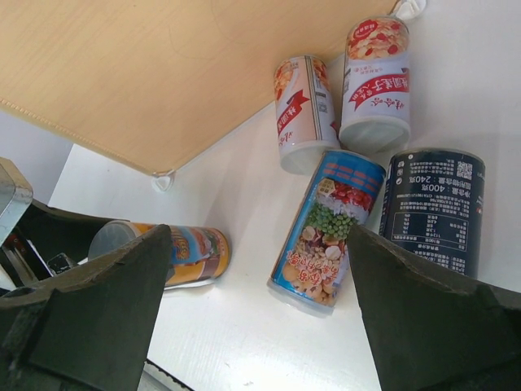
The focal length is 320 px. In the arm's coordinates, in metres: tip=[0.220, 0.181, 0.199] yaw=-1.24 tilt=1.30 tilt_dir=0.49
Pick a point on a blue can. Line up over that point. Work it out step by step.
Blue can: pixel (312, 265)
Where the gripper would land: (362, 273)
Error right in the image: about -0.027 m
Error up in the image: about 0.003 m
Image right, in the arm's axes = (cos(yaw), sin(yaw)) = (cos(-1.24), sin(-1.24)) = (0.325, -0.946)
Image up, in the arm's axes = (-sin(yaw), cos(yaw)) = (0.946, 0.325)
Move = error right * image right + error up * image up = -0.027 * (0.325, -0.946) + 0.003 * (0.946, 0.325) = (-0.006, 0.027) m
Target = tip + move = (0.220, 0.181) + (-0.006, 0.027) = (0.214, 0.208) m
Distance to move = sqrt((-0.006)^2 + 0.027^2) = 0.028 m
Lined up before the move (within 0.02 m)? 0.028 >= 0.02, so no
